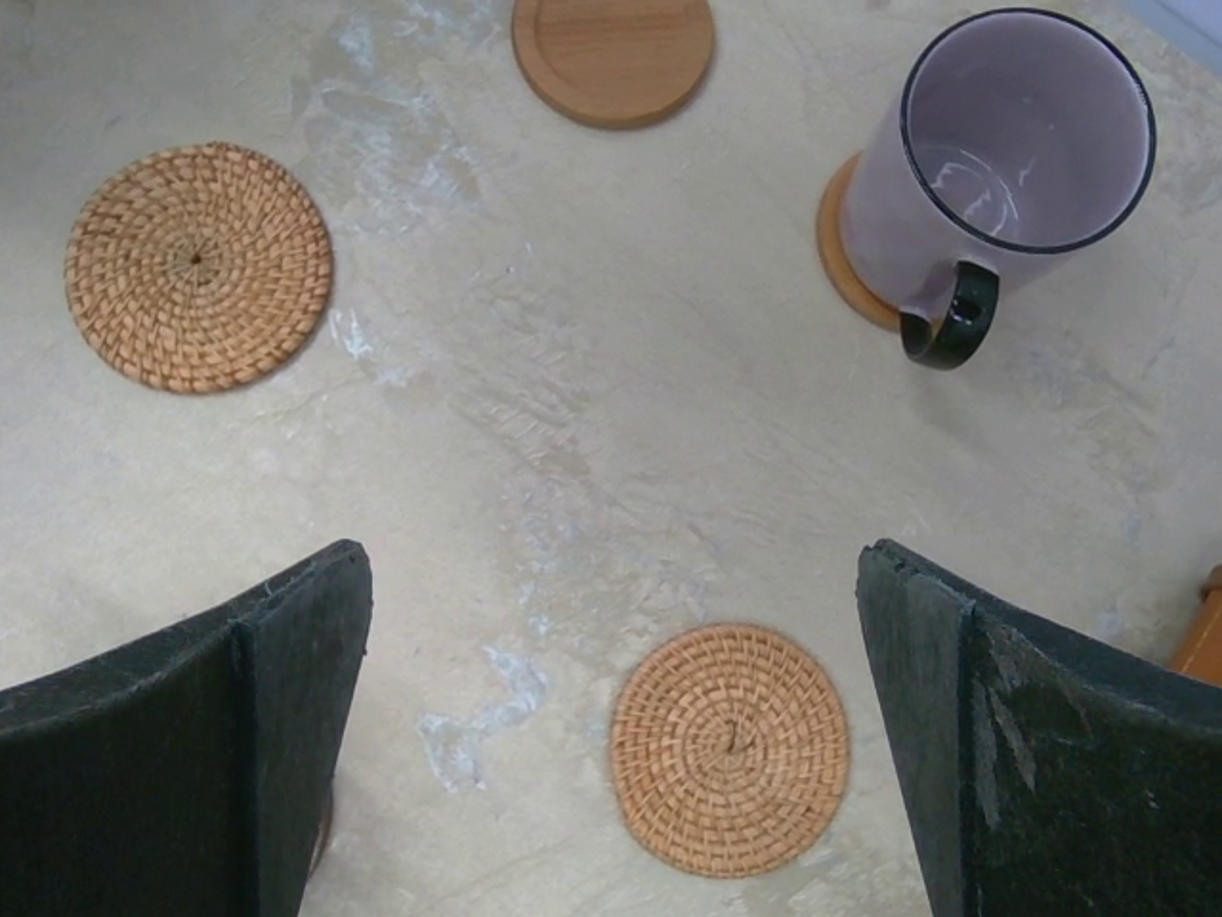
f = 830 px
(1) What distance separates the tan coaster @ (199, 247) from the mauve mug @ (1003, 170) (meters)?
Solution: Close to 0.341 m.
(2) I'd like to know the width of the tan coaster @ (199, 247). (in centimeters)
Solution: Around 10.6 cm, I'd say.
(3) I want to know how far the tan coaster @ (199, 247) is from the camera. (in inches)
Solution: Around 13.5 in.
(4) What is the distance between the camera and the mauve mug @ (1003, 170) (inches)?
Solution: It's about 13.8 in away.
